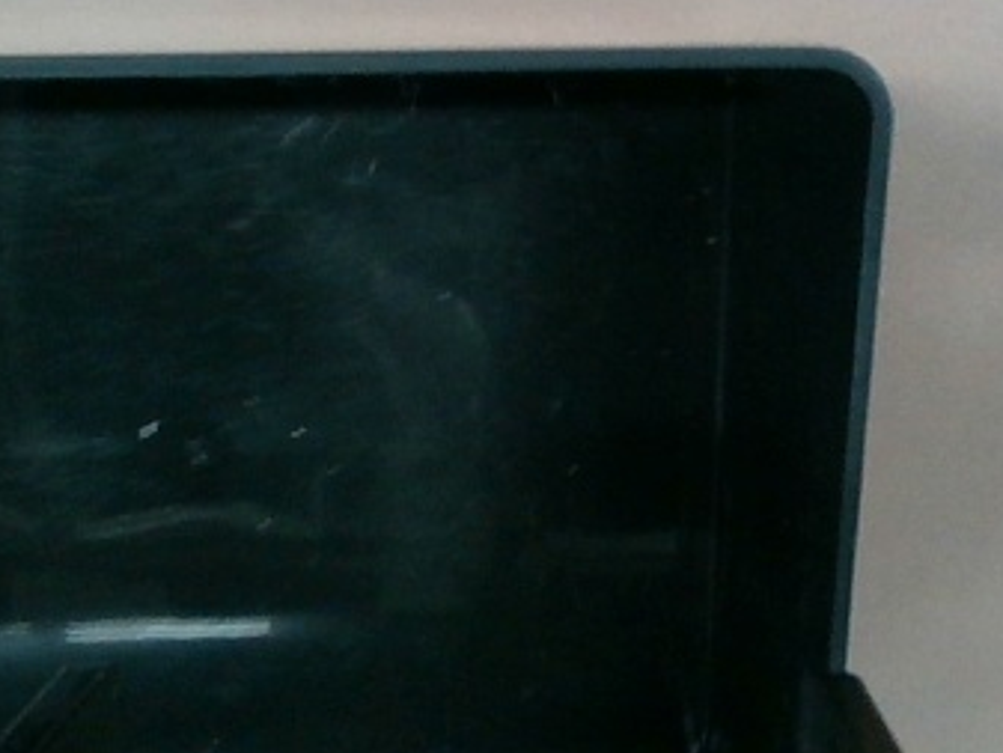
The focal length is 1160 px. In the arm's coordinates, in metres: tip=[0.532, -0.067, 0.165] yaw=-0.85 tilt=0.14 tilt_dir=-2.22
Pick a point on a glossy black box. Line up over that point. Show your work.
Glossy black box: at (852, 337)
Going straight down, the gripper lands at: (487, 345)
Gap right in the image: about 0.072 m
Gap up in the image: about 0.031 m
Image right, in the arm's axes = (cos(yaw), sin(yaw)) = (cos(-0.85), sin(-0.85)) = (0.660, -0.751)
Image up, in the arm's axes = (-sin(yaw), cos(yaw)) = (0.751, 0.660)
Move = gap right * image right + gap up * image up = 0.072 * (0.660, -0.751) + 0.031 * (0.751, 0.660) = (0.071, -0.034) m
New position = tip + move = (0.532, -0.067) + (0.071, -0.034) = (0.603, -0.101) m
Length of the move = sqrt(0.071^2 + (-0.034)^2) = 0.079 m
Lined up before moving (within 0.02 m)? 0.079 >= 0.02, so no
